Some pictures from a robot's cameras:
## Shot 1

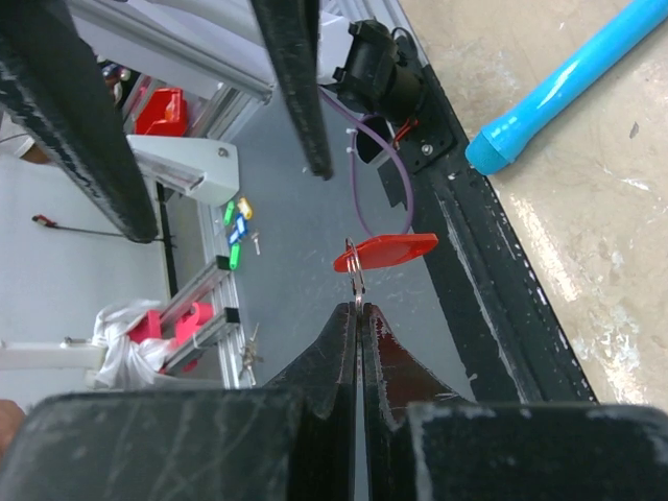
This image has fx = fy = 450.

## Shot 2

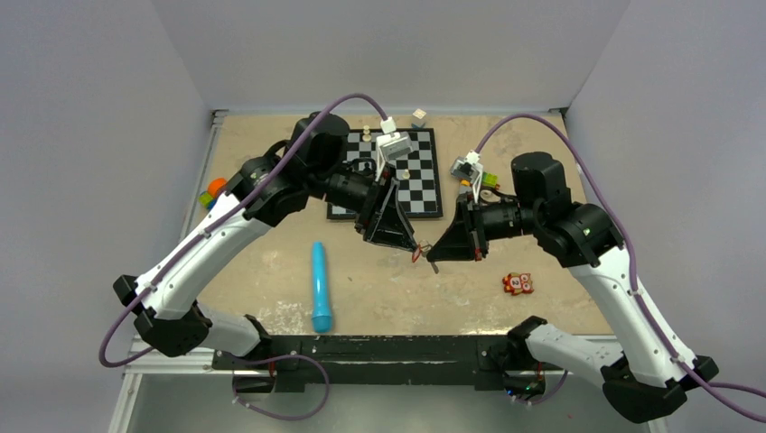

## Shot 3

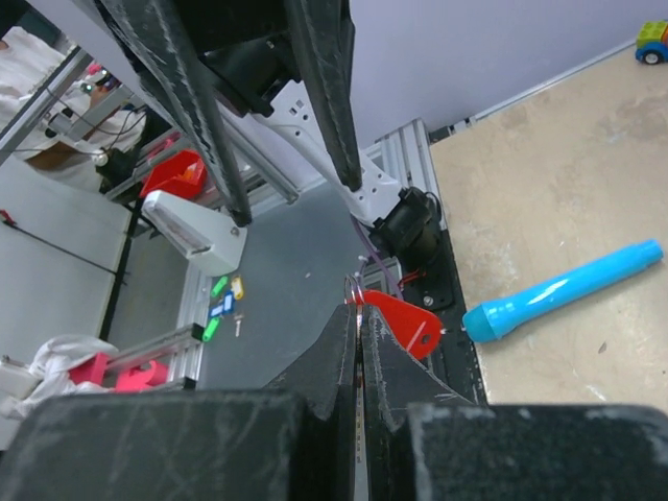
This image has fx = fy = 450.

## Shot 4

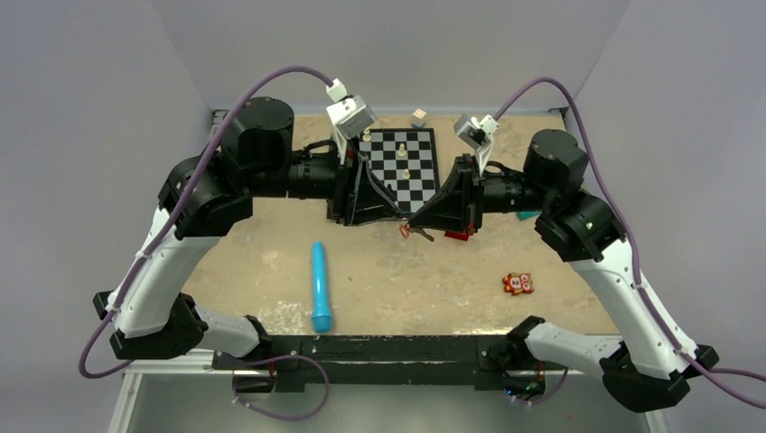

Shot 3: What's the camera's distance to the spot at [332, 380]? roughly 3.3 in
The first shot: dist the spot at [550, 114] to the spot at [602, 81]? roughly 2.2 in
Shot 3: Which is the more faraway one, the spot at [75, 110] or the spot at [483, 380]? the spot at [75, 110]
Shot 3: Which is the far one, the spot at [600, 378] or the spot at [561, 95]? the spot at [561, 95]
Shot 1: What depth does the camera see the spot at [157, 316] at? roughly 39.1 in
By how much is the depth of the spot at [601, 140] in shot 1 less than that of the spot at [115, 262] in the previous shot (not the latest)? 102.6 in
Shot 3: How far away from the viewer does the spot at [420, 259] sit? roughly 25.4 in
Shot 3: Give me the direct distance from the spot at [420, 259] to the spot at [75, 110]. roughly 36.3 in
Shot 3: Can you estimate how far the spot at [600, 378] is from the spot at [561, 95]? roughly 17.8 in
